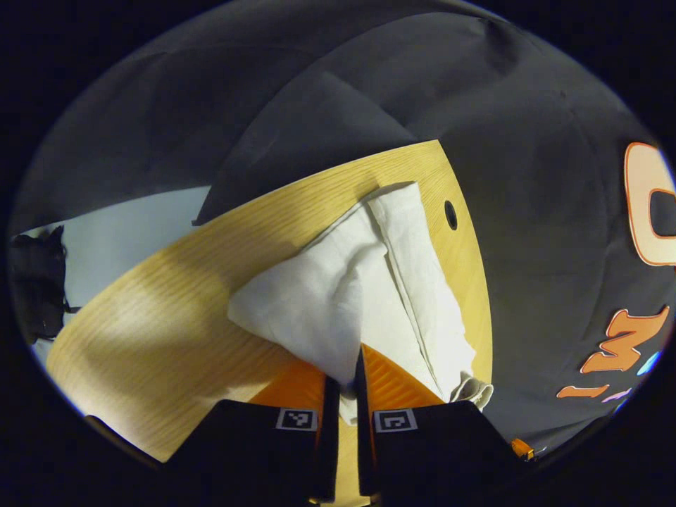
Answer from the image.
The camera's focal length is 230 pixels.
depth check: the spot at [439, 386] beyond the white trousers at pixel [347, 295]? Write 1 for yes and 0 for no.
1
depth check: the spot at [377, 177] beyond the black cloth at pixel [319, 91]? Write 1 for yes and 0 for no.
0
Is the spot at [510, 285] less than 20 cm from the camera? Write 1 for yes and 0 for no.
0
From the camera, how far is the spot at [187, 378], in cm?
8 cm
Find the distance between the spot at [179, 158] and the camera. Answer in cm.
42 cm
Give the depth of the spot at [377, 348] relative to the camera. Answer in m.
0.17 m
